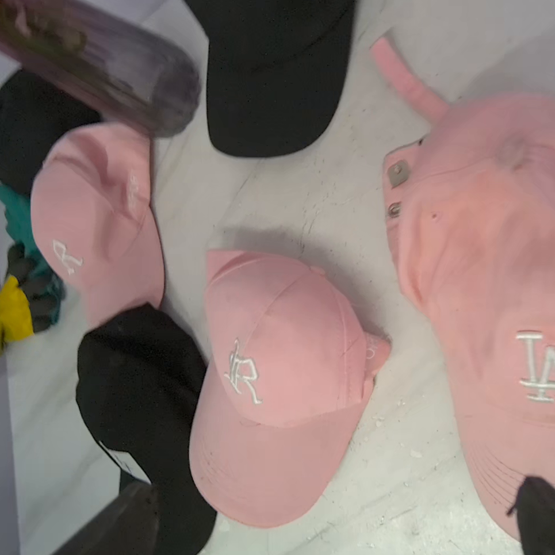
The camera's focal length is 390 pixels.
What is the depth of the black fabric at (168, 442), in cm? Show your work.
Actual size ≈ 24.1 cm
Edges: (110, 320), (211, 531)
Size in the image = √((211 − 110)² + (531 − 320)²) = 234 px
Depth = focal length × actual size ÷ size in the image = 390 × 24.1 ÷ 234 = 40.2 cm
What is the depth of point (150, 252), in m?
0.476
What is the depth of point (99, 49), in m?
0.372
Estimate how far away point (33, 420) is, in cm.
61.9
